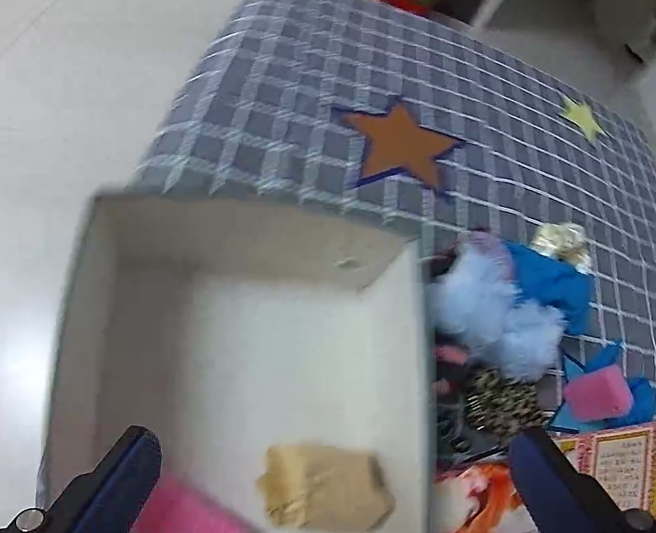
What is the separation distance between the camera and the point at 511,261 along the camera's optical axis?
1.141 ft

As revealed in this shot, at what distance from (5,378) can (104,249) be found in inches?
30.92

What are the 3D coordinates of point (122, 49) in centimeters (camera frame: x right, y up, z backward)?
(-69.2, 75.8, -115.8)

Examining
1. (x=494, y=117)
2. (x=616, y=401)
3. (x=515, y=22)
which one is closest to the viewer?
(x=616, y=401)

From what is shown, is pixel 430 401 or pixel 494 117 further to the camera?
pixel 494 117

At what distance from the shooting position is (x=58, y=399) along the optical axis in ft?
0.565

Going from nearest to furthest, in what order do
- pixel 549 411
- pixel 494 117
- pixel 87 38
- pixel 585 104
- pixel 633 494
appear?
pixel 633 494 < pixel 549 411 < pixel 494 117 < pixel 585 104 < pixel 87 38

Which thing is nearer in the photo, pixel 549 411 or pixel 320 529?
pixel 320 529

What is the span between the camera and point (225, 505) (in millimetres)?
252

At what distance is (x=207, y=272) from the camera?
319 mm

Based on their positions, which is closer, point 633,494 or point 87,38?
point 633,494

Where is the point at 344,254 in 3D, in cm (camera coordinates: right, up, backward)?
(1.2, 0.9, -30.8)

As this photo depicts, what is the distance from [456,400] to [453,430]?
27 mm

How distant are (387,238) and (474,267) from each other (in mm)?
77

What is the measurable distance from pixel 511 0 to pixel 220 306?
107.06 inches

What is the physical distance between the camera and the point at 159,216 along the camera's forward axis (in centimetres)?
25.3

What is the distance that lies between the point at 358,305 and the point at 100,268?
20.4 centimetres

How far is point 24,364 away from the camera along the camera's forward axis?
73.1 cm

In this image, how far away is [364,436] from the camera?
0.997 feet

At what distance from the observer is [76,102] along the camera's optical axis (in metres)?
1.033

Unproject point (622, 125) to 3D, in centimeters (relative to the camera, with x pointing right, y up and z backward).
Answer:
(56.0, 29.0, -62.4)

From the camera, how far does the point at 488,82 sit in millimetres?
536

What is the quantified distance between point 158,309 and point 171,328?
0.018m
